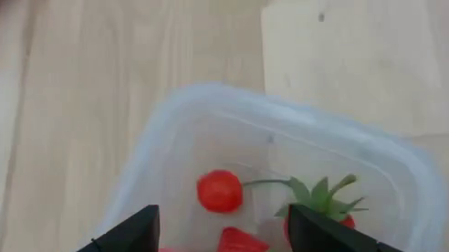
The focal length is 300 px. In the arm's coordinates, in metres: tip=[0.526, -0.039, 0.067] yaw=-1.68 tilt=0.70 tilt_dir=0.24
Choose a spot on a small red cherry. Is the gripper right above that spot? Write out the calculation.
Small red cherry: pixel (219, 191)
Where the gripper would land: (240, 227)
Offset right in the image ≈ -0.010 m
Offset up in the image ≈ 0.019 m
Image right, in the arm's axes = (cos(yaw), sin(yaw)) = (cos(-1.68), sin(-1.68)) = (-0.109, -0.994)
Image up, in the arm's axes = (-sin(yaw), cos(yaw)) = (0.994, -0.109)
Move = offset right × image right + offset up × image up = -0.010 × (-0.109, -0.994) + 0.019 × (0.994, -0.109) = (0.020, 0.008) m
Goal = tip + move = (0.526, -0.039) + (0.020, 0.008) = (0.546, -0.031) m
Distance to move = √(0.020² + 0.008²) = 0.022 m
Lined up (within 0.02 m)? 0.022 ≥ 0.02, so no
